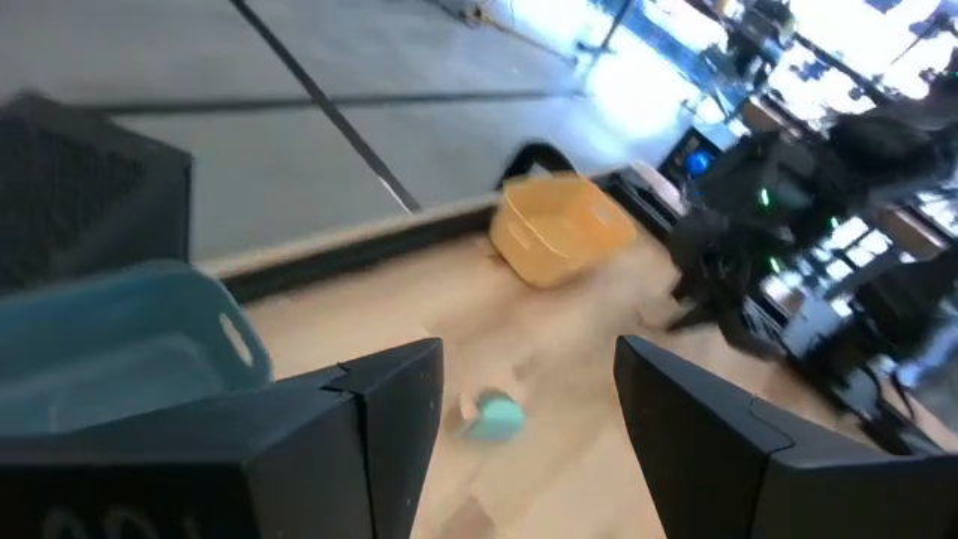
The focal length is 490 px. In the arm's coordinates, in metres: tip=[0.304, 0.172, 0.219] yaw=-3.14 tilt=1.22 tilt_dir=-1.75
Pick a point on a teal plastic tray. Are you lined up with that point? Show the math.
Teal plastic tray: pixel (129, 337)
Spot straight below the gripper: below the picture
Offset right in the picture: about -0.141 m
Offset up in the picture: about 0.114 m
Picture right, in the arm's axes = (cos(yaw), sin(yaw)) = (cos(-3.14), sin(-3.14)) = (-1.000, -0.002)
Picture up, in the arm's axes = (-sin(yaw), cos(yaw)) = (0.002, -1.000)
Move = offset right * picture right + offset up * picture up = -0.141 * (-1.000, -0.002) + 0.114 * (0.002, -1.000) = (0.141, -0.114) m
Goal = tip + move = (0.304, 0.172) + (0.141, -0.114) = (0.445, 0.058) m
Distance to move = sqrt(0.141^2 + (-0.114)^2) = 0.181 m
Lined up (within 0.02 m)? 0.181 >= 0.02, so no
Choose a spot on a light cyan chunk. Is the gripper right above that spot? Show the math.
Light cyan chunk: pixel (494, 415)
Spot straight below the gripper: below the picture
Offset right in the picture: about 0.090 m
Offset up in the picture: about 0.116 m
Picture right, in the arm's axes = (cos(yaw), sin(yaw)) = (cos(-3.14), sin(-3.14)) = (-1.000, -0.002)
Picture up, in the arm's axes = (-sin(yaw), cos(yaw)) = (0.002, -1.000)
Move = offset right * picture right + offset up * picture up = 0.090 * (-1.000, -0.002) + 0.116 * (0.002, -1.000) = (-0.090, -0.116) m
Goal = tip + move = (0.304, 0.172) + (-0.090, -0.116) = (0.214, 0.056) m
Distance to move = sqrt((-0.090)^2 + (-0.116)^2) = 0.147 m
Lined up (within 0.02 m)? 0.147 >= 0.02, so no
